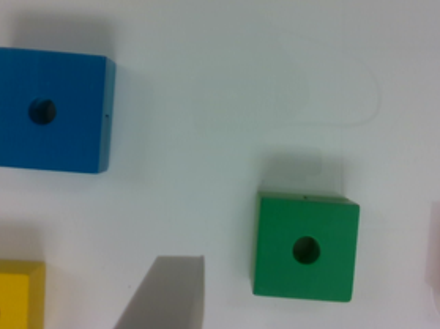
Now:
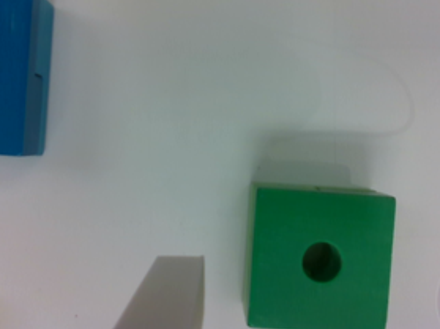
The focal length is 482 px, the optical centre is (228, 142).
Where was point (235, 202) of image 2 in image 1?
[246, 206]
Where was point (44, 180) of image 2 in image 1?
[108, 188]
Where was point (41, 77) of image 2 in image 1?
[108, 116]
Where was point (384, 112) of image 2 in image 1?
[356, 141]
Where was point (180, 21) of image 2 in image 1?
[206, 73]
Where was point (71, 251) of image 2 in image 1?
[127, 239]
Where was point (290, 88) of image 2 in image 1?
[287, 123]
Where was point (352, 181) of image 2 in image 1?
[332, 191]
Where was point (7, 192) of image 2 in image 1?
[81, 197]
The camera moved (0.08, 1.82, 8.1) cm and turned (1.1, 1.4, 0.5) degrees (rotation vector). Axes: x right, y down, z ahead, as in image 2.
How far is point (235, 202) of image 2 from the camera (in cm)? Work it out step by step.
In image 1: (246, 206)
Lens distortion: small
With the camera's turn undone = (246, 206) rotated by (-1.1, -1.4, -0.5) degrees = (235, 215)
Parallax in y = 215 - 202 = 13 px
Pixels from centre = 215 - 142 = 73 px
Depth = (focal length * move down - pixels from centre * move ahead) / parallax = (482 * 1.82 - 73 * 8.1) / 13 = (877.24 - 591.3) / 13 = 285.94 / 13 = 22.0 cm
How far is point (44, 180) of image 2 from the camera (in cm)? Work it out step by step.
In image 1: (108, 188)
Lens distortion: small
With the camera's turn undone = (108, 188) rotated by (-1.1, -1.4, -0.5) degrees = (96, 199)
Parallax in x = 96 - 44 = 52 px
Pixels from centre = 96 - 228 = -132 px
Depth = (focal length * move right - pixels from centre * move ahead) / parallax = (482 * 0.08 - (-132) * 8.1) / 52 = (38.56 - (-1069.2)) / 52 = 1107.76 / 52 = 21.3 cm
